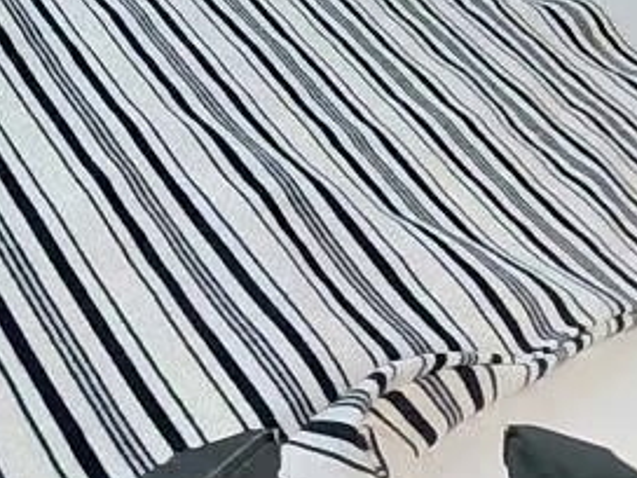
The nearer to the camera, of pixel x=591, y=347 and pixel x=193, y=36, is pixel x=591, y=347.
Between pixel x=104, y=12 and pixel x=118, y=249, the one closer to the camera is pixel x=118, y=249.
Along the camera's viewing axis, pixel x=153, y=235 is 20.3cm out.
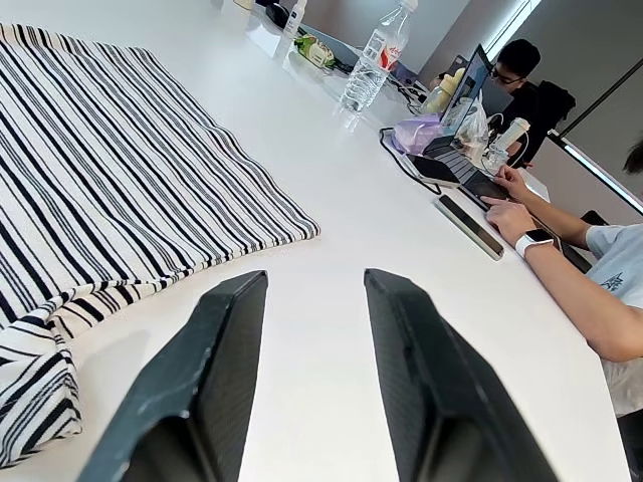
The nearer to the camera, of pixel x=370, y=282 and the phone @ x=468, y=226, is pixel x=370, y=282.
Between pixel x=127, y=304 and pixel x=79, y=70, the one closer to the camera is pixel x=127, y=304.
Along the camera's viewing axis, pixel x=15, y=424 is 11.0cm out.
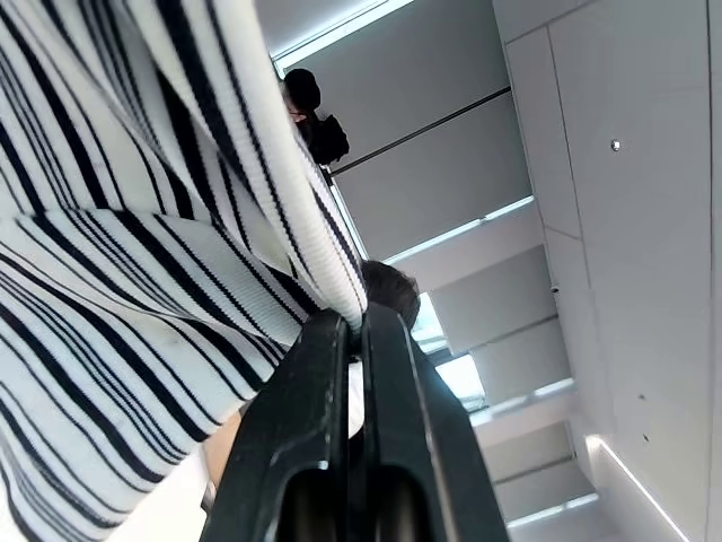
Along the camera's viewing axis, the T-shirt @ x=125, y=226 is 11.3cm out.
